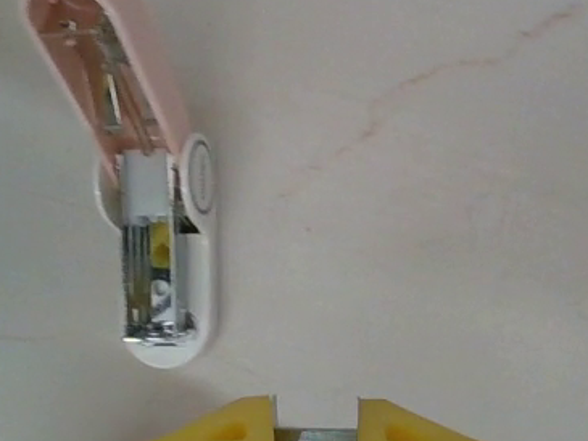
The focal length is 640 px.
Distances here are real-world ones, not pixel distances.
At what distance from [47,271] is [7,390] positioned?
0.039 meters

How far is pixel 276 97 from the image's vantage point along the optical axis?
0.190 m

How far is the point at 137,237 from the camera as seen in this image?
0.175 meters

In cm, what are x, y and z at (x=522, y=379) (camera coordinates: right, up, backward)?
(6.2, -4.3, -17.1)

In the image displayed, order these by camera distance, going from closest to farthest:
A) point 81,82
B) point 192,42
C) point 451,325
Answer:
1. point 81,82
2. point 451,325
3. point 192,42

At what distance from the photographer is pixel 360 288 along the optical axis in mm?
181

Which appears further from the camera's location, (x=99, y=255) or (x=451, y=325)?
(x=99, y=255)

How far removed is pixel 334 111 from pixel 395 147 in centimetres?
2.1

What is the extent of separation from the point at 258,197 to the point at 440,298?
60 mm

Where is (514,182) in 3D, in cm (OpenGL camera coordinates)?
(6.2, 1.1, -17.5)

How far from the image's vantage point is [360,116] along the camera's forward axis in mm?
185

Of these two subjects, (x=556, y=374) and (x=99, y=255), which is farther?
(x=99, y=255)

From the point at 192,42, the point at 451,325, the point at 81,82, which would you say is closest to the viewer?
the point at 81,82

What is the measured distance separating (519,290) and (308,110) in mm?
79

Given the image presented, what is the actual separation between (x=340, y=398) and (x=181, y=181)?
7.5cm

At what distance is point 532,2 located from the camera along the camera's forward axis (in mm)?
178

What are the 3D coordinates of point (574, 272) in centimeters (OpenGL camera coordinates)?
(7.7, -1.4, -17.1)

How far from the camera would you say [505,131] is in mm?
177

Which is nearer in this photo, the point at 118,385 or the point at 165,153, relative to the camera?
the point at 165,153

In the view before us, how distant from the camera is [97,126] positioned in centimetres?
16.6

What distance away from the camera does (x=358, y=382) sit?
0.587 feet

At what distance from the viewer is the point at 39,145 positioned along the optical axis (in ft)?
0.666
